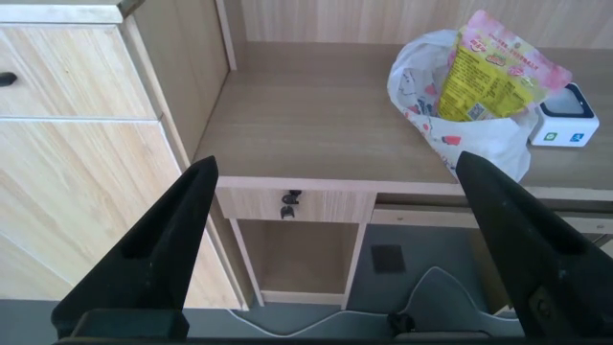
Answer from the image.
[request] Point column 424, row 229 from point column 227, row 149, distance?
a. 155.3 cm b. 51.5 cm c. 269.6 cm d. 89.4 cm
[reply] d. 89.4 cm
[request] Which one's nearer, point column 227, row 149 or point column 417, row 318?
a. point column 227, row 149 b. point column 417, row 318
[reply] a. point column 227, row 149
[request] When you look at this photo, can you tell me which of the two, point column 424, row 229 or point column 65, row 262, is positioned farther away from the camera that took it?
a. point column 424, row 229 b. point column 65, row 262
[reply] a. point column 424, row 229
[request] I'd like the distance from the camera to point column 540, row 138.
a. 118.0 cm b. 253.5 cm c. 54.9 cm
[reply] c. 54.9 cm
[request] If I drew a straight line from point column 65, row 262 to point column 75, row 218, how long would it be?
a. 38.1 cm b. 21.6 cm
[reply] b. 21.6 cm
[request] What's the range from the camera to point column 144, row 111?
a. 41.8 cm b. 20.7 cm
[reply] a. 41.8 cm
